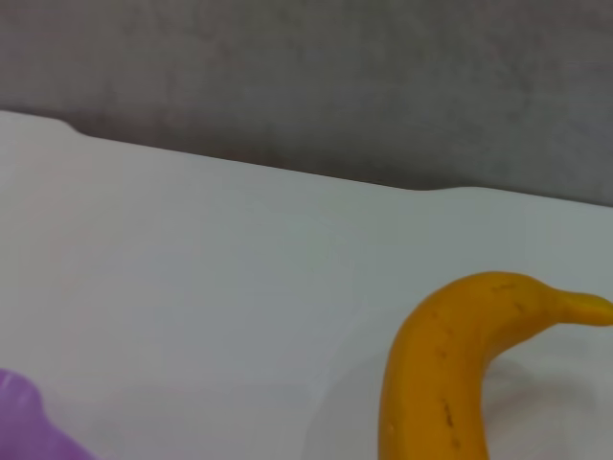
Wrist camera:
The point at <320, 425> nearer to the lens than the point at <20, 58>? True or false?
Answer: True
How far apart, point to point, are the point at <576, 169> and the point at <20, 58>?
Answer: 52 cm
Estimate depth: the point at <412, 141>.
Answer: 49 cm
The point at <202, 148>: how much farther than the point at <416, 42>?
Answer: 12 cm
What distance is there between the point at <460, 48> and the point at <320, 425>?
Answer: 29 cm
